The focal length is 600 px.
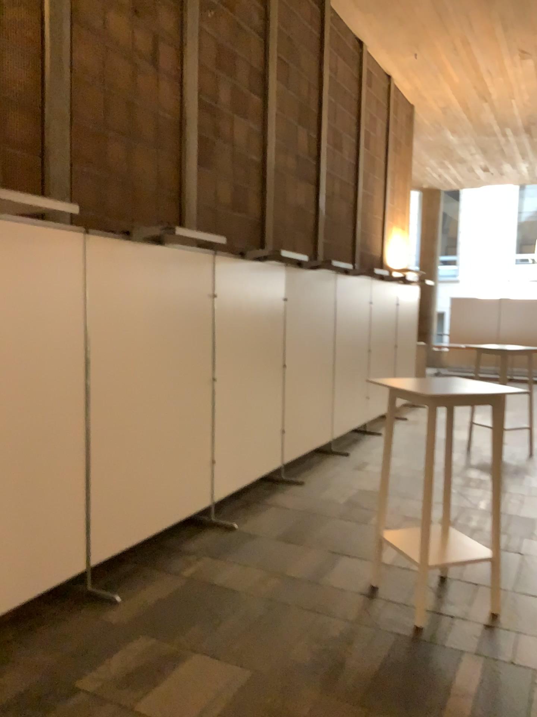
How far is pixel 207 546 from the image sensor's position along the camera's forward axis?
393 centimetres

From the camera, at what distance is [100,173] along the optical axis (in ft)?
11.6

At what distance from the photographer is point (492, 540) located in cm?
319

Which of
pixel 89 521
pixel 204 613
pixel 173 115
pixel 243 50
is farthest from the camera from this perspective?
pixel 243 50

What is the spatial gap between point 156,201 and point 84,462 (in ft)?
5.96

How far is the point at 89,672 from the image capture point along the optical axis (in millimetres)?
2559

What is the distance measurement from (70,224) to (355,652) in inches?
97.7

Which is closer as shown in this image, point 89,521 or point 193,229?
point 89,521

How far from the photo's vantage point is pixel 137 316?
11.6 feet

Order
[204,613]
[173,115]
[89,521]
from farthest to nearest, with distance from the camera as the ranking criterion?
[173,115] > [89,521] > [204,613]

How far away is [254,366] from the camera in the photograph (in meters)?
4.78

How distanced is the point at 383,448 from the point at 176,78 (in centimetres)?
286

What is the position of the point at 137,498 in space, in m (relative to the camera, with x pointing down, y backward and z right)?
(0.89, -3.61, -0.78)

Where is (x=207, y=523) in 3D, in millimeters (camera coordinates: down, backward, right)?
(1234, -4293, -431)

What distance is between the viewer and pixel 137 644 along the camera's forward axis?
277 cm

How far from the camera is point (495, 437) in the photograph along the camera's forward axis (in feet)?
10.00

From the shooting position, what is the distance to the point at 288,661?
2.66 meters

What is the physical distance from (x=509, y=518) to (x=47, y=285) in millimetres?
3725

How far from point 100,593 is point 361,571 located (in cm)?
148

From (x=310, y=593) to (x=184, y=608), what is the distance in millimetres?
680

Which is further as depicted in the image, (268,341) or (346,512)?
(268,341)

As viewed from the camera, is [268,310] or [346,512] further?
[268,310]

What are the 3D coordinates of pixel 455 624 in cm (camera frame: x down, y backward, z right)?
(137, -301, 94)
